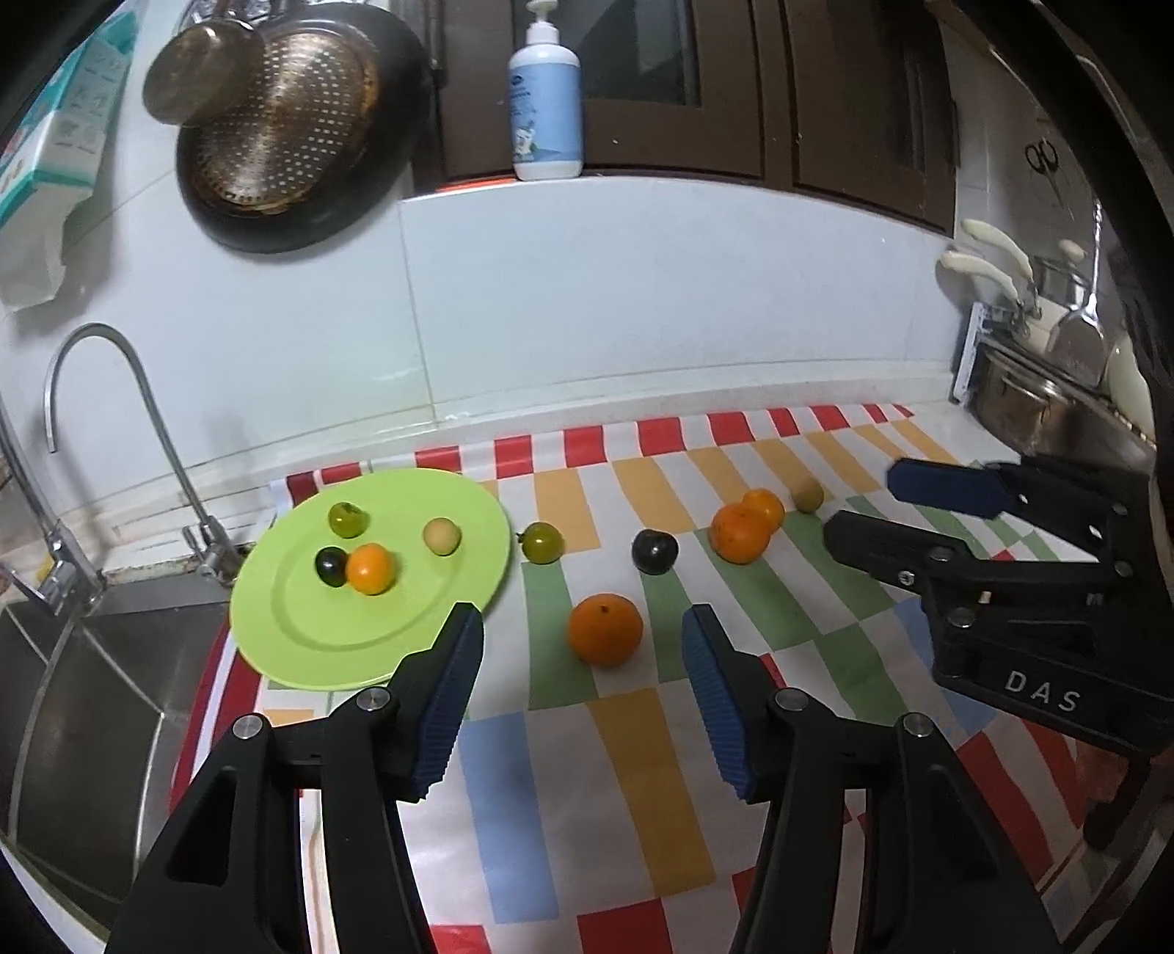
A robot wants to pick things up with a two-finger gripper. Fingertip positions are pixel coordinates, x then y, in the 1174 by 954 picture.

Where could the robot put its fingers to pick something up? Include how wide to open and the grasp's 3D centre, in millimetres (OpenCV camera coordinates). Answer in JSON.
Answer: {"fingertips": [[554, 638], [657, 638]], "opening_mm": 57, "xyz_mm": [13, 78, 243]}

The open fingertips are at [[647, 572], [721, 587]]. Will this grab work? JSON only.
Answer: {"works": false, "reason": "finger_hits_object"}

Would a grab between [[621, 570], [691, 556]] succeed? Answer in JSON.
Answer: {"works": true}

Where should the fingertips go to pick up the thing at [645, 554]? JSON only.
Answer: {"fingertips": [[613, 547], [696, 574]]}

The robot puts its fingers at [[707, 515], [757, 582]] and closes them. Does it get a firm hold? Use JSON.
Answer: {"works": true}

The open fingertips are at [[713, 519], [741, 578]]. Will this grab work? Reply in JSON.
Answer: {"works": true}

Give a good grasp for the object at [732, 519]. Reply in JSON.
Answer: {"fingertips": [[688, 522], [788, 569]]}

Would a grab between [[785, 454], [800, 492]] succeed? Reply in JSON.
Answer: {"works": false, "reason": "finger_hits_object"}

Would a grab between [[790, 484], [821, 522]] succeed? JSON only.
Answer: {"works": true}

